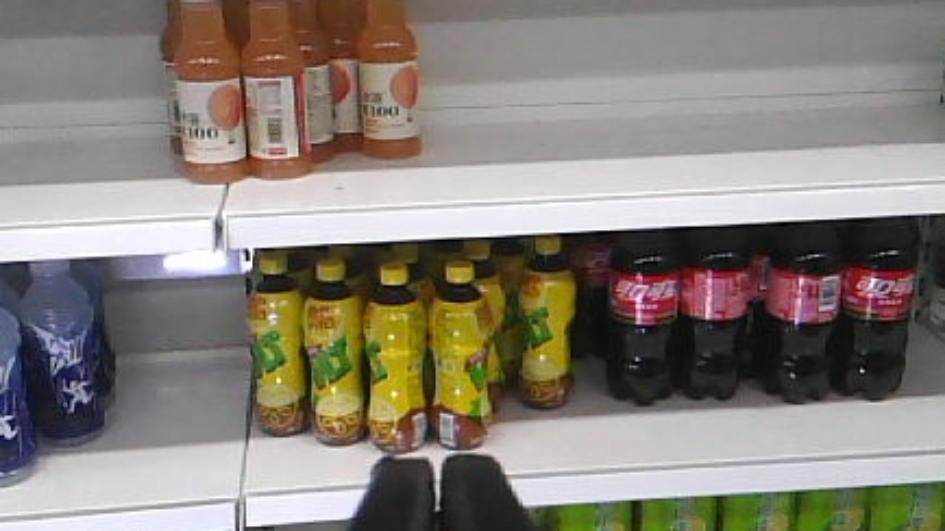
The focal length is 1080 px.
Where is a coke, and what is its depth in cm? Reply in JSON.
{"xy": [867, 338], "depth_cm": 121.8}
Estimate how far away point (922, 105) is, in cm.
134.7
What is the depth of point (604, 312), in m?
1.298
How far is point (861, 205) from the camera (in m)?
1.033
